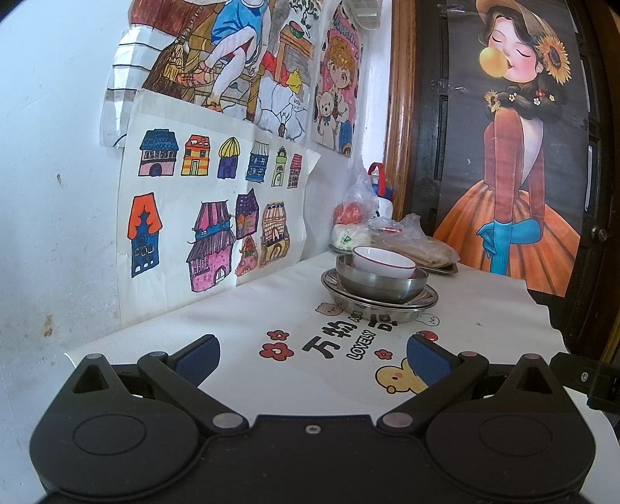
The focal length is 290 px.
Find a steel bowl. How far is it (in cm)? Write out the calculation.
Pixel: (369, 286)
Edges: (336, 272), (422, 290)
Apparent span = √((422 - 336)² + (290 - 272)²) = 88 px
True span ≈ 11.5 cm
Depth = focal length · true span / apparent span = 290 · 11.5 / 88 = 37.9 cm
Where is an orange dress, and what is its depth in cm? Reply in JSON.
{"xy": [543, 263], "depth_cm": 84.0}
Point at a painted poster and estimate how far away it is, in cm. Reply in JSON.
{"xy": [515, 168], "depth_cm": 81.6}
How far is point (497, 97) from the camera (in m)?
0.773
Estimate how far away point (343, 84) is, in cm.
60.5
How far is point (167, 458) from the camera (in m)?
0.043
